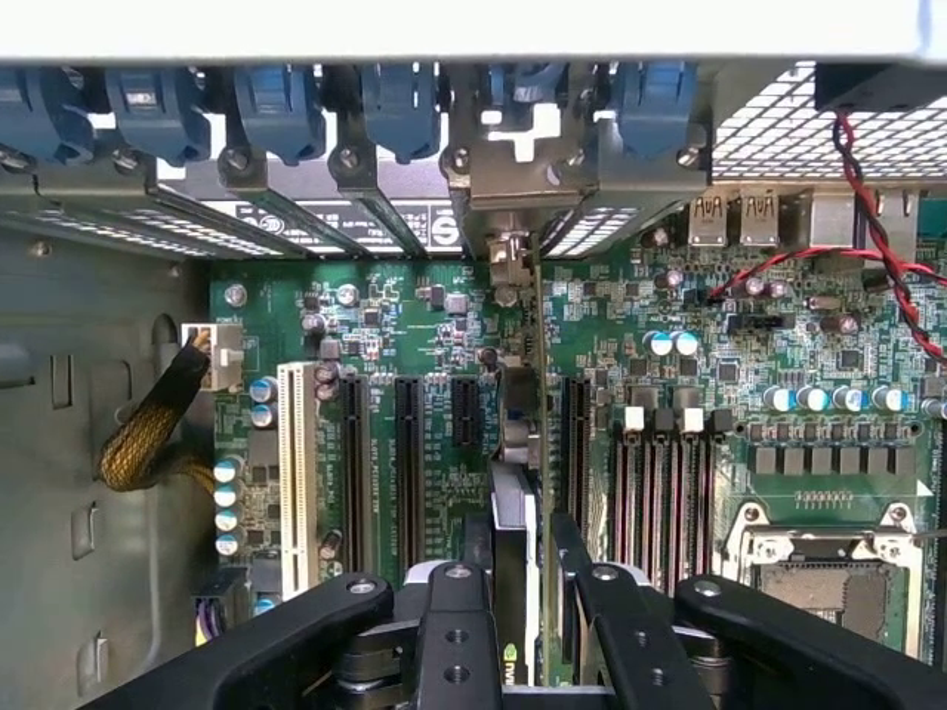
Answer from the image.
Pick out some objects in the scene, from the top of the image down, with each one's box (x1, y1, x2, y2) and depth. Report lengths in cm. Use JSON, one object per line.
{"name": "blue plastic latch", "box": [611, 62, 697, 160], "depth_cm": 9.0}
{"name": "blue plastic latch", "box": [512, 62, 567, 104], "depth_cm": 9.5}
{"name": "blue plastic latch", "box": [361, 64, 441, 164], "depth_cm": 9.3}
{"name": "blue plastic latch", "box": [487, 64, 545, 132], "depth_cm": 10.1}
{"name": "blue plastic latch", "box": [234, 65, 327, 166], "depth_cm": 9.1}
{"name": "blue plastic latch", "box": [105, 68, 210, 167], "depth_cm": 9.2}
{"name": "blue plastic latch", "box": [0, 68, 95, 164], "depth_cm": 9.2}
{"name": "red black wire", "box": [707, 112, 947, 364], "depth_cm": 9.8}
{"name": "green motherboard", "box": [212, 244, 946, 660], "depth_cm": 21.7}

